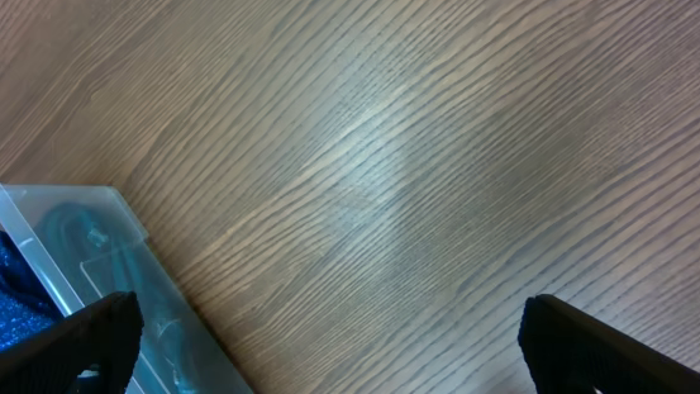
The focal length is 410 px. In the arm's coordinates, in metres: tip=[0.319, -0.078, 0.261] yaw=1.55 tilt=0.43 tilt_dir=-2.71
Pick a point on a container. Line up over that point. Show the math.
Container: pixel (74, 228)
Where the gripper would land: (392, 189)
Error right in the picture: about -0.263 m
Error up in the picture: about -0.033 m
Picture right, in the arm's axes = (cos(yaw), sin(yaw)) = (cos(1.55), sin(1.55)) = (0.021, 1.000)
Picture up, in the arm's axes = (-sin(yaw), cos(yaw)) = (-1.000, 0.021)
Move = error right * picture right + error up * picture up = -0.263 * (0.021, 1.000) + (-0.033) * (-1.000, 0.021) = (0.027, -0.264) m
Goal = tip + move = (0.319, -0.078) + (0.027, -0.264) = (0.346, -0.342) m
Length of the move = sqrt(0.027^2 + (-0.264)^2) = 0.265 m
Lined up to begin with (within 0.02 m)? 0.265 >= 0.02, so no
